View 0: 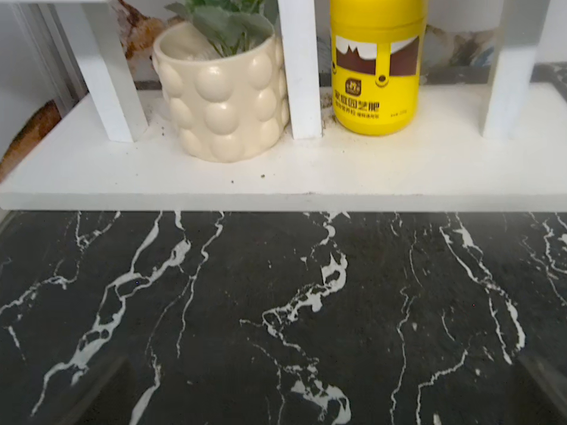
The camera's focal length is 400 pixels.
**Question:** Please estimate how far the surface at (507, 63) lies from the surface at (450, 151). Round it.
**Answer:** 0.07 meters

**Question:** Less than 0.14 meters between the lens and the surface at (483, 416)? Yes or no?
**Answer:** no

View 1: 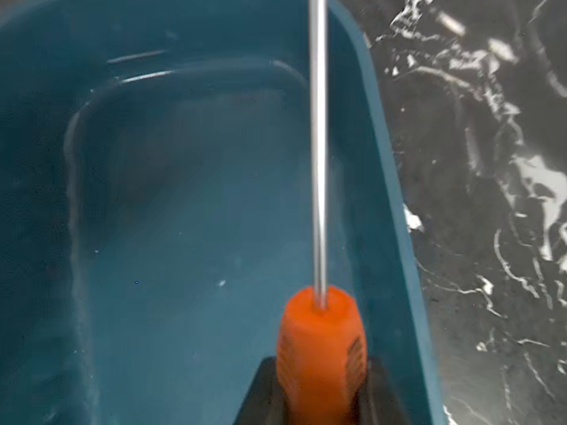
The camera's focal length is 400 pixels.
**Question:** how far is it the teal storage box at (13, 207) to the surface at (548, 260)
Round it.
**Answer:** 0.27 meters

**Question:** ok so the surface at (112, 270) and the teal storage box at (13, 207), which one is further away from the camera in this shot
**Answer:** the surface at (112, 270)

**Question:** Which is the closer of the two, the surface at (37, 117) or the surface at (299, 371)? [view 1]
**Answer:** the surface at (299, 371)

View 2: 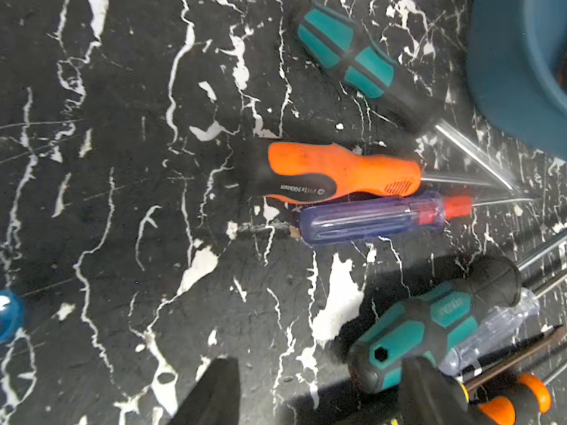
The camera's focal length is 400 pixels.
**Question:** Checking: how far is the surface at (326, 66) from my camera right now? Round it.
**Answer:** 0.21 meters

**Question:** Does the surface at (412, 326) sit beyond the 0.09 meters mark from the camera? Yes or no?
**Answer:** yes

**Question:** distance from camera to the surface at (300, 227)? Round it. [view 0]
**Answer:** 0.28 meters

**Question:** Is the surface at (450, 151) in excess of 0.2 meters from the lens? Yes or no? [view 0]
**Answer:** yes

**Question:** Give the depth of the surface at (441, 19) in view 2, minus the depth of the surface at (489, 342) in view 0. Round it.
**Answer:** 0.04 meters

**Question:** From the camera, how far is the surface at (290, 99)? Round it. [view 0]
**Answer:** 0.32 meters

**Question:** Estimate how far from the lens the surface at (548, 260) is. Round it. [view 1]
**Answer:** 0.22 meters

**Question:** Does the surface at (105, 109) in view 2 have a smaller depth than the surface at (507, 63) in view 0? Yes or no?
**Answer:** yes

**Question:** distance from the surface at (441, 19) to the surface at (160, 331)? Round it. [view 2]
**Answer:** 0.24 meters

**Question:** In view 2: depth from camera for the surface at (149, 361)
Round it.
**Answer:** 0.19 meters

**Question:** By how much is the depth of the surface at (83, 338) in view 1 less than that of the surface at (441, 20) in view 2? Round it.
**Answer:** 0.04 meters

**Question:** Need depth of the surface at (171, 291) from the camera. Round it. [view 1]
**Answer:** 0.21 meters

